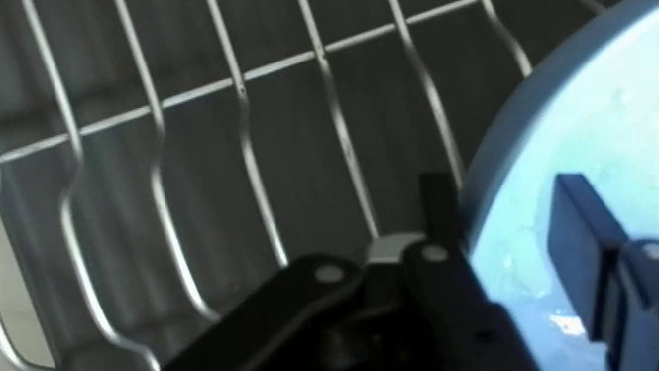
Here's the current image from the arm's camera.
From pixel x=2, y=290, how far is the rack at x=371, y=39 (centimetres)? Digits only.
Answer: 16.8
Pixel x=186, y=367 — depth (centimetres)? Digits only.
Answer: 10.1
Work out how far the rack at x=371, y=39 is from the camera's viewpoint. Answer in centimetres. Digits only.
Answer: 26.6
